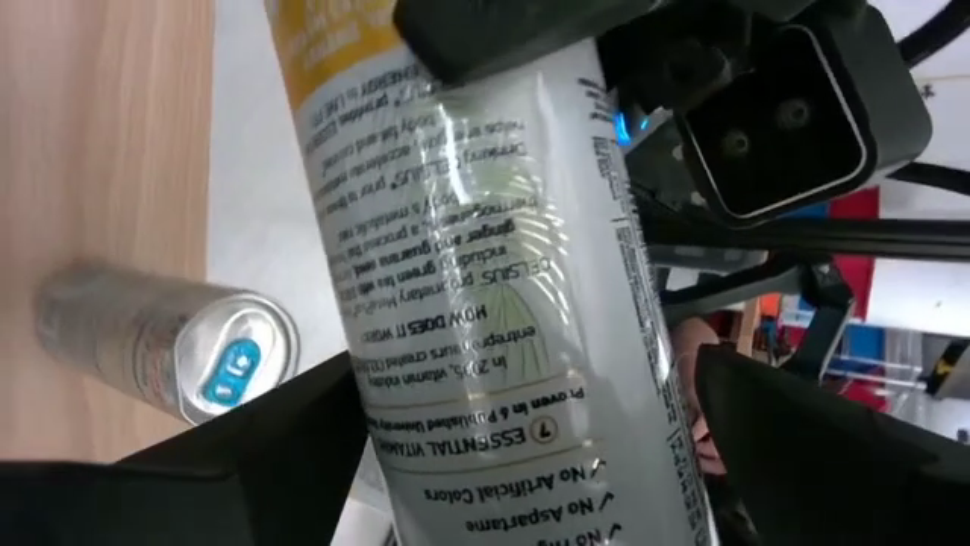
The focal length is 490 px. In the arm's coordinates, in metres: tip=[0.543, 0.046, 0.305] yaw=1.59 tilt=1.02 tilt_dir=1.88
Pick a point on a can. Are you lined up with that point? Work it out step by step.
Can: pixel (190, 343)
Spot straight below the gripper: (230, 314)
Offset right in the picture ≈ -0.014 m
Offset up in the picture ≈ -0.008 m
Picture right, in the arm's axes = (cos(yaw), sin(yaw)) = (cos(1.59), sin(1.59)) = (-0.019, 1.000)
Picture up, in the arm's axes = (-sin(yaw), cos(yaw)) = (-1.000, -0.019)
Move = offset right × picture right + offset up × picture up = -0.014 × (-0.019, 1.000) + (-0.008) × (-1.000, -0.019) = (0.008, -0.014) m
Target = tip + move = (0.543, 0.046) + (0.008, -0.014) = (0.551, 0.032) m
Distance to move = √(0.008² + (-0.014)²) = 0.016 m
Lined up (within 0.02 m)? 0.016 < 0.02, so yes
